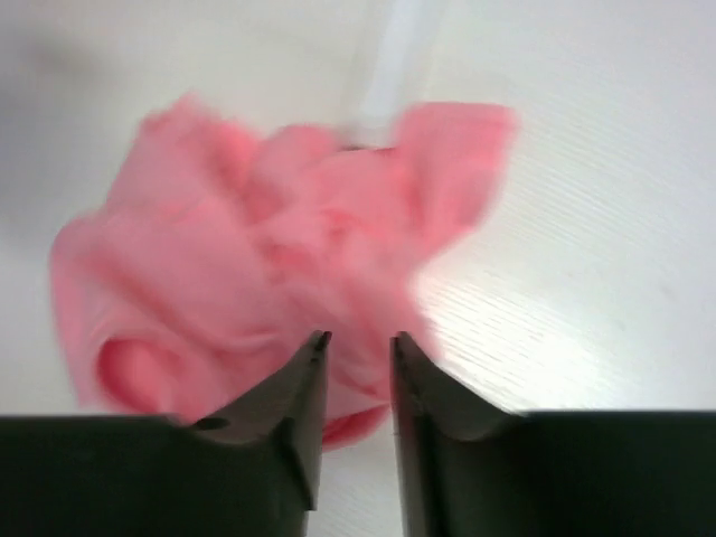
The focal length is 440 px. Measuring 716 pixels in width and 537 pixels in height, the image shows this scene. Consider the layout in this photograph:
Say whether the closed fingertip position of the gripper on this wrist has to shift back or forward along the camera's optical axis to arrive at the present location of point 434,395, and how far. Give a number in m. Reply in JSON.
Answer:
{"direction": "back", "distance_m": 0.060}

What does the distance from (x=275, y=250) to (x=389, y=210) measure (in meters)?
0.066

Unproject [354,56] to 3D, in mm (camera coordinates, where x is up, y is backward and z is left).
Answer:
(144, -292, 6)

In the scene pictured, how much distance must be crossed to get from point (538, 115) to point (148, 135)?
0.239 m

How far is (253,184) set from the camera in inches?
9.22

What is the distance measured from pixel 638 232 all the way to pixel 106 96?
36.1 cm

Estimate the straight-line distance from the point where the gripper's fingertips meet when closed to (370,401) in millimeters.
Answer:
72

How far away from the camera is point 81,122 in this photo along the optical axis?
30.4cm

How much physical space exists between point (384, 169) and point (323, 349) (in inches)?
5.69

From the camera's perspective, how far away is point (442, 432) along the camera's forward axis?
6.5 centimetres

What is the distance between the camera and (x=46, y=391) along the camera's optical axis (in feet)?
0.922

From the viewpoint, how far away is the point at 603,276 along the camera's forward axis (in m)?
0.259

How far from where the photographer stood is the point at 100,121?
303 millimetres

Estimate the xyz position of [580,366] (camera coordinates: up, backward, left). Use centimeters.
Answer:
(-5.5, -25.4, -12.6)

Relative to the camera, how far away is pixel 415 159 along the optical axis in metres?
0.251

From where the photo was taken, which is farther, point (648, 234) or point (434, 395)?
point (648, 234)

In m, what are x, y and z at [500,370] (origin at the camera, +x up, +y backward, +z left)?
(-0.058, -0.257, -0.080)

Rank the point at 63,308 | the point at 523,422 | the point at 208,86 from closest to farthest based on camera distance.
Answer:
the point at 523,422, the point at 63,308, the point at 208,86

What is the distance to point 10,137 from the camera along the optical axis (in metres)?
0.308

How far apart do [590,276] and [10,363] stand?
0.372 metres

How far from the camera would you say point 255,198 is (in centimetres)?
23.0

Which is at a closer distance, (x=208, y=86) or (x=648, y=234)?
(x=648, y=234)

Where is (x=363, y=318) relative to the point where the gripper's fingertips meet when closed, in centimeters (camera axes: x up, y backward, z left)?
(0.2, -5.6, -0.2)

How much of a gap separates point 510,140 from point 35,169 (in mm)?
323

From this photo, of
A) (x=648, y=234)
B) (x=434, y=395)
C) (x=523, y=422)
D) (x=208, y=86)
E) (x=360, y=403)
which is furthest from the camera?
(x=208, y=86)

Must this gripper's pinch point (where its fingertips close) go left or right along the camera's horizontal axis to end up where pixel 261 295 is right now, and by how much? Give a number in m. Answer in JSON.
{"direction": "left", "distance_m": 0.046}

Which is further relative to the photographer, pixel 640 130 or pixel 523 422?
pixel 640 130
